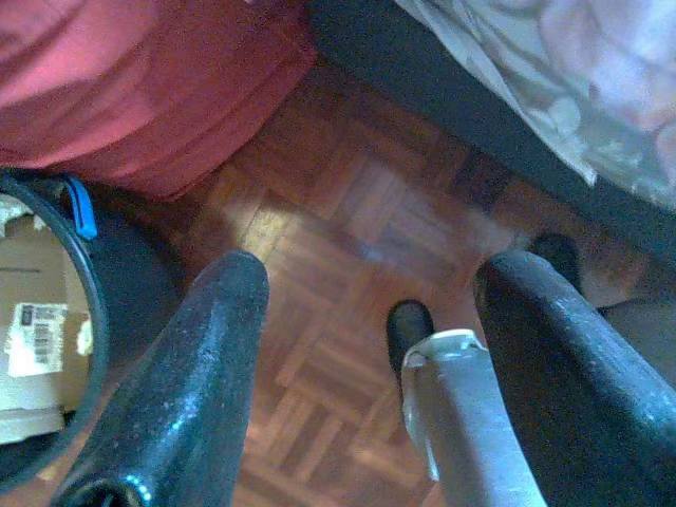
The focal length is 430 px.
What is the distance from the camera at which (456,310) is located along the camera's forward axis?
0.62 metres

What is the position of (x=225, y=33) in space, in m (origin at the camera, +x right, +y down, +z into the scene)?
(-0.100, -0.194, 0.363)

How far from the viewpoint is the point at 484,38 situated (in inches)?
11.48

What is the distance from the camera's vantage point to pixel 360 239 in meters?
0.62

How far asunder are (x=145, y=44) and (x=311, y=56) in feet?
0.99

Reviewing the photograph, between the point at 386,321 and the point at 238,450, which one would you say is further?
the point at 386,321

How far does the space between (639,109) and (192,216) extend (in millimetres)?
542

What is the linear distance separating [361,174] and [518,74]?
1.101ft

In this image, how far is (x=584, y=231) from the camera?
60.5 cm

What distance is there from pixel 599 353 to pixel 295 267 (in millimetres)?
575

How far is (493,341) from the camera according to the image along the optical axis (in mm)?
94

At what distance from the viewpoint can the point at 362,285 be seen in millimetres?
627

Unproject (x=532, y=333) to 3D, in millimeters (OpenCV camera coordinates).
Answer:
(34, 13, 75)

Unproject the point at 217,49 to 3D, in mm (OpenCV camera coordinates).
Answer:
(-108, -182, 366)

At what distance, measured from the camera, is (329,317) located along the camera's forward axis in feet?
2.07

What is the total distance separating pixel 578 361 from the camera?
0.06 meters

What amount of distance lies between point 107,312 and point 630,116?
0.39 metres

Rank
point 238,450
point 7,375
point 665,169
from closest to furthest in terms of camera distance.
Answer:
point 238,450 → point 665,169 → point 7,375

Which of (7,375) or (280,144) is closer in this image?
(7,375)

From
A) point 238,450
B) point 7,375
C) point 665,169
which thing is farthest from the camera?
point 7,375

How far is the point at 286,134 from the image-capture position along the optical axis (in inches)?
23.91
